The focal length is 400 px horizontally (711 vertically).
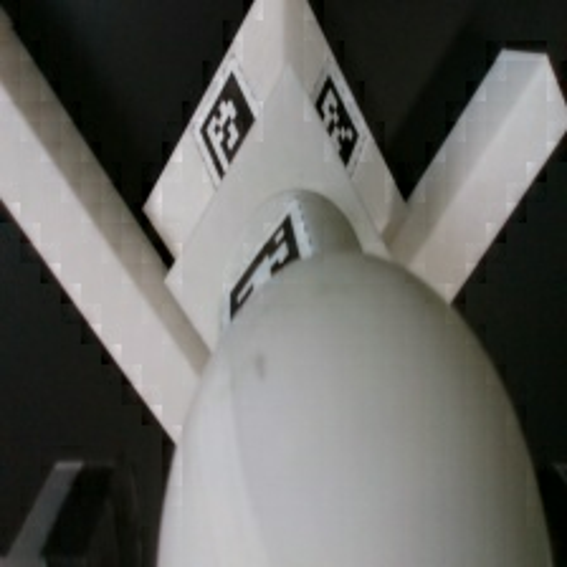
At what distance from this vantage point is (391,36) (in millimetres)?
179

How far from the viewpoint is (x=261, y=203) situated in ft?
0.415

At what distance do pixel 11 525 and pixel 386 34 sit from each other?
0.234 metres

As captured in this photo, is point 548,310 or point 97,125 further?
point 548,310

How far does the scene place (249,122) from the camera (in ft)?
0.539

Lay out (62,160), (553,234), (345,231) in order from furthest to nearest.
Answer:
(553,234) → (62,160) → (345,231)

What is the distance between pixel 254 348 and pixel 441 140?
0.160 m

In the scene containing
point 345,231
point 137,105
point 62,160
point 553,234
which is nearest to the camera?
point 345,231

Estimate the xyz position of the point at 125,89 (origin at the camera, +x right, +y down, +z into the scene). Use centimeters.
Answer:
(-7.1, -4.6, 17.5)

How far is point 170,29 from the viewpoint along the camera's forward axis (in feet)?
0.563

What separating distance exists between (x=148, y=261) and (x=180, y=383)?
3.3cm

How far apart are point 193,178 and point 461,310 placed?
14.0 centimetres

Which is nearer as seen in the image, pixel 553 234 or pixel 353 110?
pixel 353 110

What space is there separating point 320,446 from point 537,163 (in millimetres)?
155

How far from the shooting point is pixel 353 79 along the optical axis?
0.596 feet

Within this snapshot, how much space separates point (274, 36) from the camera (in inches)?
6.38

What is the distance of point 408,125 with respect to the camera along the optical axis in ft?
0.615

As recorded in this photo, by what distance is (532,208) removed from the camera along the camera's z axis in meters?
0.200

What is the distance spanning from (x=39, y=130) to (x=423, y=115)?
6.37 inches

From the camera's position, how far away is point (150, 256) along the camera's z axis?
178mm

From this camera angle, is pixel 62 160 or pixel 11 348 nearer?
pixel 62 160

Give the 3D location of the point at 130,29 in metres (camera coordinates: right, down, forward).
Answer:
(-0.067, -0.060, 0.170)

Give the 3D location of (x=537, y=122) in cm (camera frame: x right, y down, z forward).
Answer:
(9.9, -3.5, 15.9)
